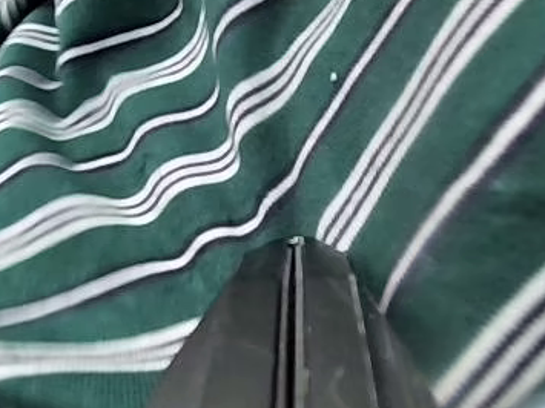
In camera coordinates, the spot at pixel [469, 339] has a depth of 8.4 cm.
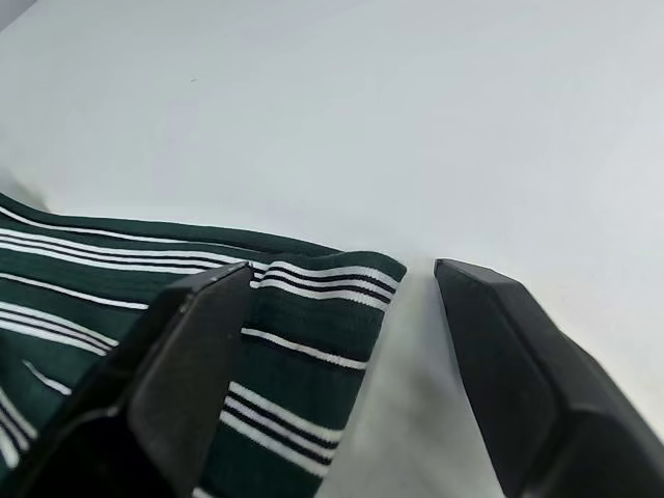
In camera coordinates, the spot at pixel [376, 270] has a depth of 9.7 cm.
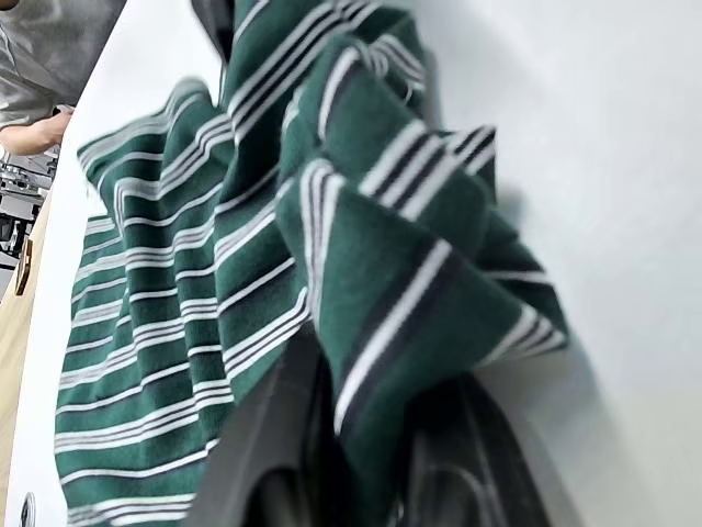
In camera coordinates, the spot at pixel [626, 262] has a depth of 7.8 cm.
